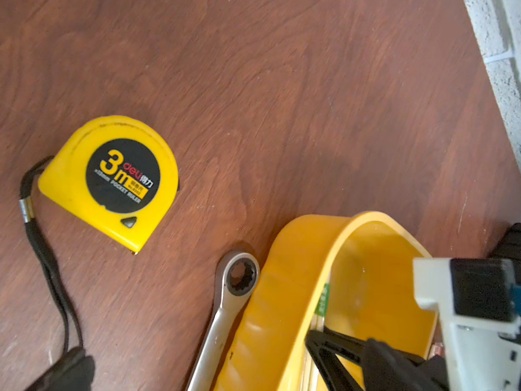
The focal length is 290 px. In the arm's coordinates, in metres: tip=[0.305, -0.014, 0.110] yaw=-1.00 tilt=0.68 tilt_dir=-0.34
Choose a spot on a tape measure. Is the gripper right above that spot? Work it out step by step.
Tape measure: at (111, 183)
Spot straight below the gripper: (149, 263)
Error right in the image ≈ -0.024 m
Error up in the image ≈ 0.048 m
Image right, in the arm's axes = (cos(yaw), sin(yaw)) = (cos(-1.00), sin(-1.00)) = (0.540, -0.841)
Image up, in the arm's axes = (-sin(yaw), cos(yaw)) = (0.841, 0.540)
Move = error right × image right + error up × image up = -0.024 × (0.540, -0.841) + 0.048 × (0.841, 0.540) = (0.027, 0.046) m
Goal = tip + move = (0.305, -0.014) + (0.027, 0.046) = (0.332, 0.032) m
Length of the move = √(0.027² + 0.046²) = 0.053 m
Lined up (within 0.02 m)? 0.053 ≥ 0.02, so no
